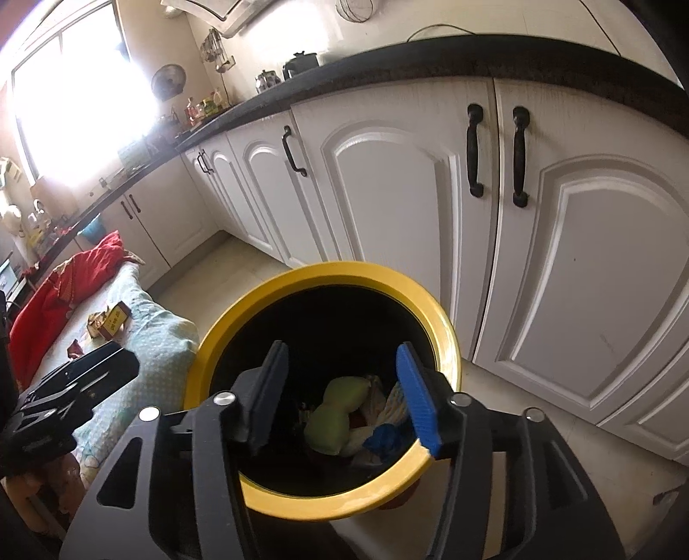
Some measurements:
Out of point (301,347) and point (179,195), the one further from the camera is point (179,195).
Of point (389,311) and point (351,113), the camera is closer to point (389,311).
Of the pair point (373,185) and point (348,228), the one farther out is point (348,228).
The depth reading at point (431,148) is 0.314m.
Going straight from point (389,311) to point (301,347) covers 0.148m.
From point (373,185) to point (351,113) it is 0.135m.
